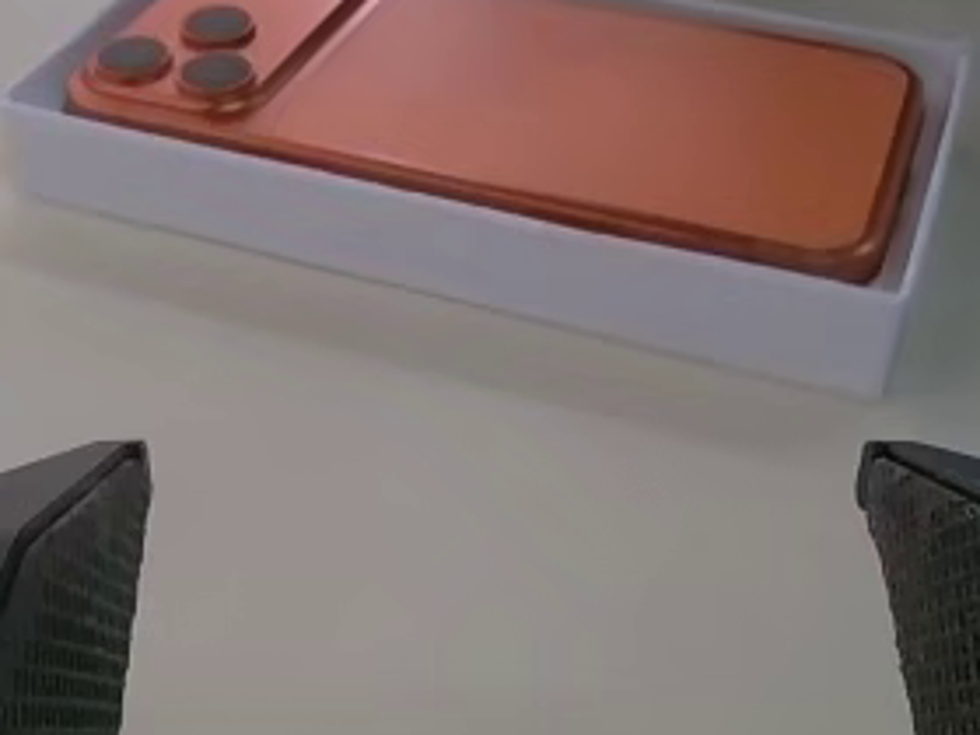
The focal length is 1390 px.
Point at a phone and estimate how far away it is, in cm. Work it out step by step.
Location: (320, 43)
Endpoints: (129, 20), (905, 175)
Size in the image = √((905 - 129)² + (175 - 20)²) = 791 px
True size ≈ 15.9 cm
Distance = focal length × true size / size in the image = 1390 × 15.9 / 791 = 27.9 cm
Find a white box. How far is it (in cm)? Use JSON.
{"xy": [722, 309], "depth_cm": 23.7}
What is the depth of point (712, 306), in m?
0.237
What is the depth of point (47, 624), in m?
0.078
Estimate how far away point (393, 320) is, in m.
0.260
